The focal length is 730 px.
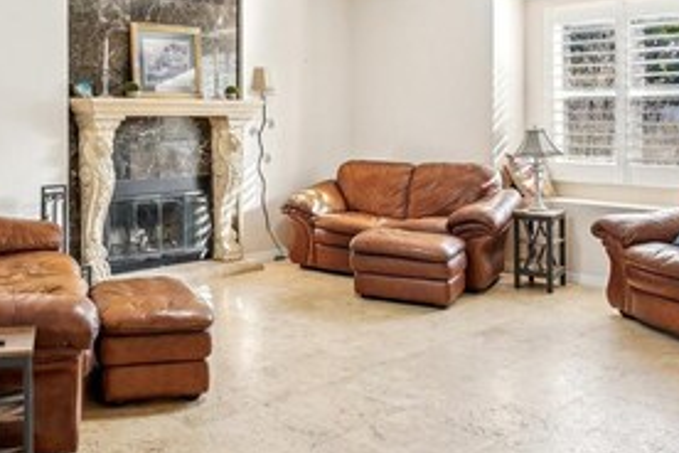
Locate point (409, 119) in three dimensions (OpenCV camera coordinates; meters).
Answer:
(0.68, -1.13, 7.79)

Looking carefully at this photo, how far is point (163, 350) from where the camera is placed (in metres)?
3.65

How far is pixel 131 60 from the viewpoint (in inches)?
234

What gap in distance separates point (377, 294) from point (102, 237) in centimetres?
226

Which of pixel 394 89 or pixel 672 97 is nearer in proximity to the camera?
pixel 672 97

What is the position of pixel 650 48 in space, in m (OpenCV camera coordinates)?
(2.57, -1.56, 6.74)

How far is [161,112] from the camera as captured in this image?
6.00 m

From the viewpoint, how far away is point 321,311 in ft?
18.4

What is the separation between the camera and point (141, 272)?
6.28 m

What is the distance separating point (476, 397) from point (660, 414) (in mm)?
820

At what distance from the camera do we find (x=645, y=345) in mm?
5171

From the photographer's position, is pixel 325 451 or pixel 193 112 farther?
pixel 193 112

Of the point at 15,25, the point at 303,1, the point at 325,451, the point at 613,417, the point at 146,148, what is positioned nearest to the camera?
the point at 325,451

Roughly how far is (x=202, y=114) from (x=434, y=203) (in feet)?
7.38

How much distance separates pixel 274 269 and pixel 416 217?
4.54ft

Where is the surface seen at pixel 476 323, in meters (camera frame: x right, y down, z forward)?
(0.88, 0.63, 5.53)

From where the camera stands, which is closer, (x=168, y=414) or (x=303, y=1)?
(x=168, y=414)

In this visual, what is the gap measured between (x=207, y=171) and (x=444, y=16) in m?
2.80

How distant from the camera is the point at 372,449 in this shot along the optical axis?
3414mm

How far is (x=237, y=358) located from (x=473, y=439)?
1.47m

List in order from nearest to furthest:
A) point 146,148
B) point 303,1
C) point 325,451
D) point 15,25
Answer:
1. point 325,451
2. point 15,25
3. point 146,148
4. point 303,1

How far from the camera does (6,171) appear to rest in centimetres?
520

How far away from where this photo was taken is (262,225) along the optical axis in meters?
7.34
